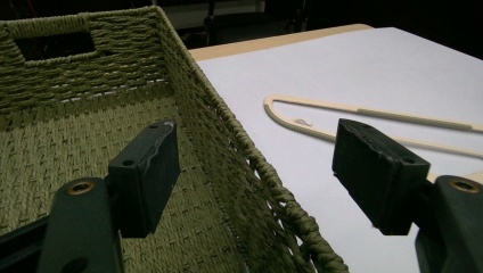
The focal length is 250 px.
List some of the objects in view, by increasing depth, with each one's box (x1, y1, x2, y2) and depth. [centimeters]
1. green woven basket: [0, 7, 347, 272]; 32.4 cm
2. wooden tongs: [263, 94, 483, 159]; 32.7 cm

